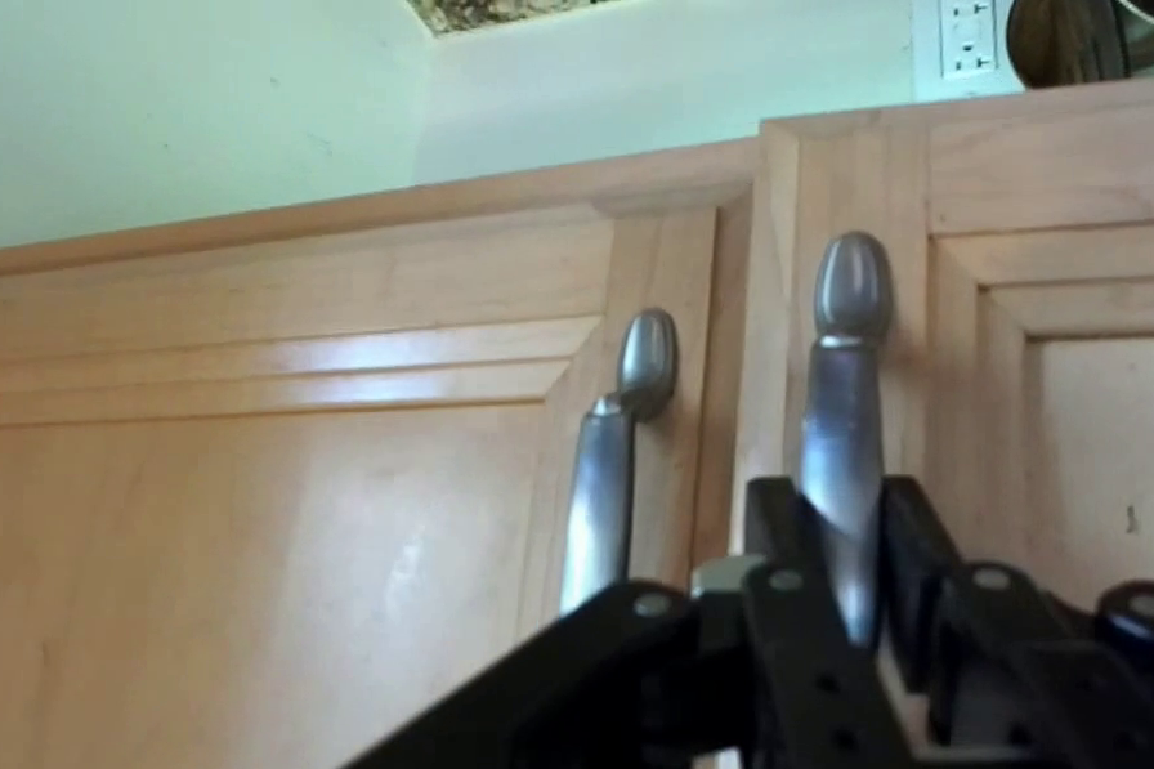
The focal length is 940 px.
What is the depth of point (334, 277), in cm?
28.0
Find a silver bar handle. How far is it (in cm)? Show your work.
Pixel: (842, 442)
Endpoints: (801, 436), (881, 440)
Size in pixels = sqrt((881 - 801)**2 + (440 - 436)**2) = 80 px
Real size ~ 1.4 cm
Depth = focal length * real size / size in pixels = 940 * 1.4 / 80 = 16.4 cm
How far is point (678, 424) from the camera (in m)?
0.226
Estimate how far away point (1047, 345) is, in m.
0.206
